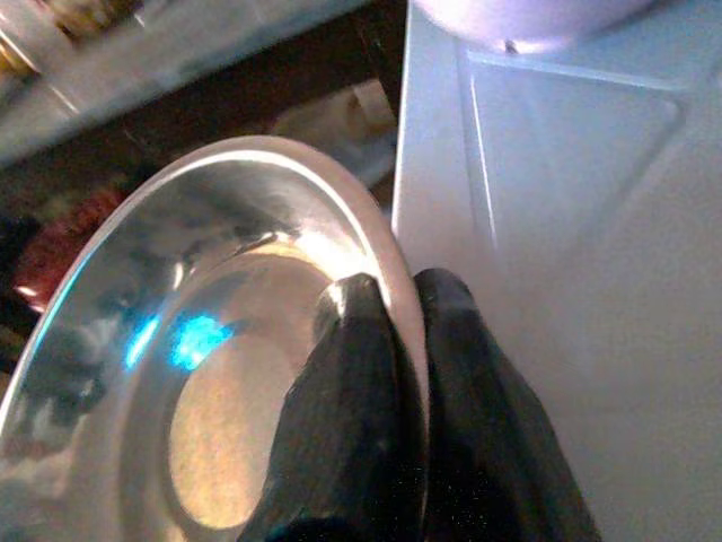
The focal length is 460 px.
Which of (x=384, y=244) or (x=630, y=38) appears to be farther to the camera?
(x=630, y=38)

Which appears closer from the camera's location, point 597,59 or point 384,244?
point 384,244

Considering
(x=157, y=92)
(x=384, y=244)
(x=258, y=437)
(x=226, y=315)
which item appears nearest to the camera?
(x=384, y=244)

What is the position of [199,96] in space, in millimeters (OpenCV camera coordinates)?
(-167, -176, 473)

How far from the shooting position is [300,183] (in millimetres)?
120

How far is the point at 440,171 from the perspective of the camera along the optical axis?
0.153 m

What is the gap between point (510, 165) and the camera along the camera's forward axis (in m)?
0.141

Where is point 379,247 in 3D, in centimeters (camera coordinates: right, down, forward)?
(0.4, -0.3, 8.5)

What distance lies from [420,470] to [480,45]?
0.610ft

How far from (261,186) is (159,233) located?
5.3 cm

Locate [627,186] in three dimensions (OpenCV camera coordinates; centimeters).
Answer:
(6.9, -2.0, 11.7)

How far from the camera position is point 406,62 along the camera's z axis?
0.708ft

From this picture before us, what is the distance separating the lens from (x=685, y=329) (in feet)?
0.297

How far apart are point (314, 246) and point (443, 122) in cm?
7.1

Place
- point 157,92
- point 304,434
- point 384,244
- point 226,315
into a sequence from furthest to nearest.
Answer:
point 157,92 → point 226,315 → point 384,244 → point 304,434

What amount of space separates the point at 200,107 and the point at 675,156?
0.471m

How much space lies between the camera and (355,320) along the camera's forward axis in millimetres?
73

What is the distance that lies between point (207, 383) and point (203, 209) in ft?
0.199

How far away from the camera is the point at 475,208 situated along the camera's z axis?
0.448 ft

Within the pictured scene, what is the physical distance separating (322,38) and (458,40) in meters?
0.243

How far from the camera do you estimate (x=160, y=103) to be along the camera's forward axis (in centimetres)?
48.2

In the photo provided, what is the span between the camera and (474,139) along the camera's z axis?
6.15 inches
